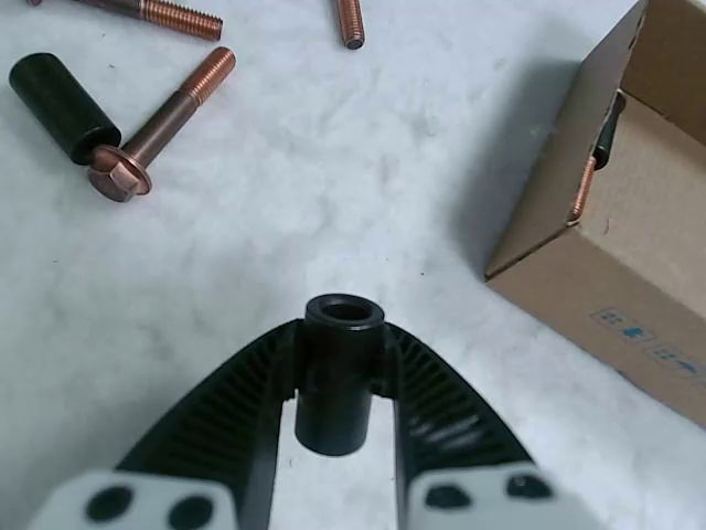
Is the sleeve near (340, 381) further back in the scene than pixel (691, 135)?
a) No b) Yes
a)
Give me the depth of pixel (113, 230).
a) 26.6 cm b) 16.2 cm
b)
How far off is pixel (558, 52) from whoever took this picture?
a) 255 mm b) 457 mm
a)
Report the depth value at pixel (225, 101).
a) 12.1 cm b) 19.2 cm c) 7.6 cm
b)
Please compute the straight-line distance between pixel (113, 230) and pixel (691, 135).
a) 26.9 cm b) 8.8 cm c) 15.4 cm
a)
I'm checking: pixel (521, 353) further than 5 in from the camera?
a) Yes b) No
a)
